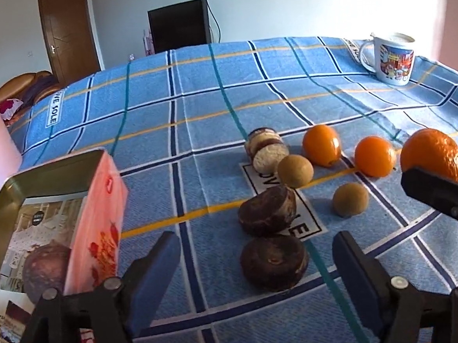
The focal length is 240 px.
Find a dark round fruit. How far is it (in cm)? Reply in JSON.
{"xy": [273, 262], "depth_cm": 11.9}
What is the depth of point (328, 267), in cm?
13.6
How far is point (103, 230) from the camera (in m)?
0.13
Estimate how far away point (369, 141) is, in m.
0.19
